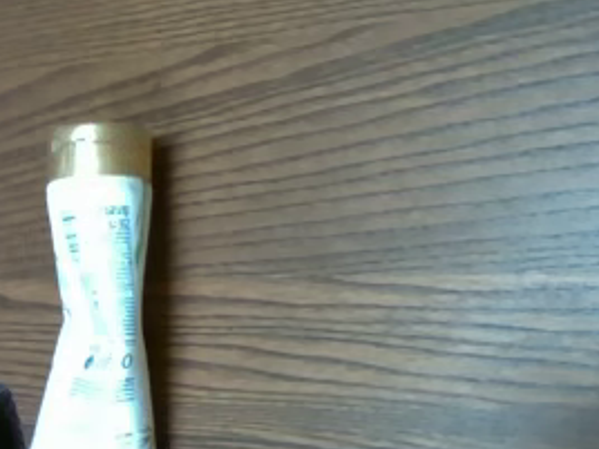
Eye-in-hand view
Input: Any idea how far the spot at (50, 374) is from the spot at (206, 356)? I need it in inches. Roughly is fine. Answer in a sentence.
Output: Measured in 3D, the distance from the spot at (50, 374) to the spot at (206, 356) is 3 inches.
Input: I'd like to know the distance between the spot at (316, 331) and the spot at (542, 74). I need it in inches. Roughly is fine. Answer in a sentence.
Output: The real-world distance between the spot at (316, 331) and the spot at (542, 74) is approximately 6 inches.
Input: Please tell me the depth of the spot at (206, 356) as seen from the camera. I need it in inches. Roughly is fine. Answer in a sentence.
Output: The scene depth at the spot at (206, 356) is 14 inches.
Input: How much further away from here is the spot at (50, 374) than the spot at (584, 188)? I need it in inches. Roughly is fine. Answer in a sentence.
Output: Compared with the spot at (584, 188), the spot at (50, 374) is farther from the lens by 3 inches.
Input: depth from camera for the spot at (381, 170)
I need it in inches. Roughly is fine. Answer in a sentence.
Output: The spot at (381, 170) appears at a camera distance of 13 inches.
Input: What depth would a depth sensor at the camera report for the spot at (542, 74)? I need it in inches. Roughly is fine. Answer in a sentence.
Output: From the lens, the spot at (542, 74) is about 12 inches away.
